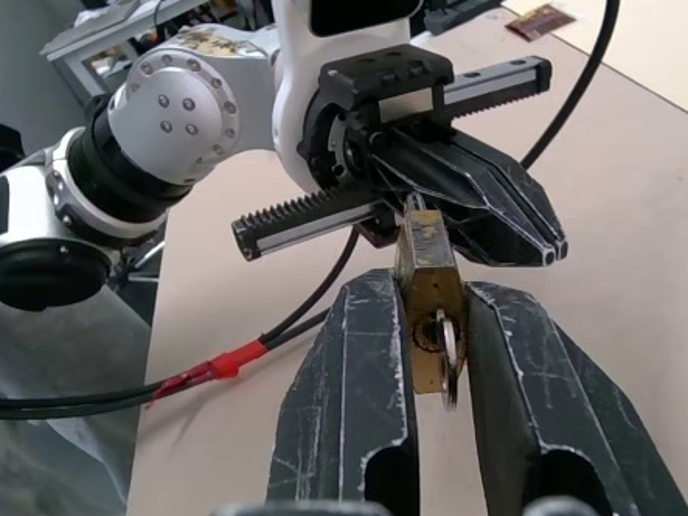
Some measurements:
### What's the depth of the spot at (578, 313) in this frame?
It's about 28.9 centimetres away.

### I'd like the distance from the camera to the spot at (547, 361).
The depth is 7.0 centimetres.

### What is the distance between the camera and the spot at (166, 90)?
Close to 28.3 centimetres.

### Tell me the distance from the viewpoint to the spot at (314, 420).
Close to 6.4 centimetres.

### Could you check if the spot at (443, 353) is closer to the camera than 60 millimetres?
No.

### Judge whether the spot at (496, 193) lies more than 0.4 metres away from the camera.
No.

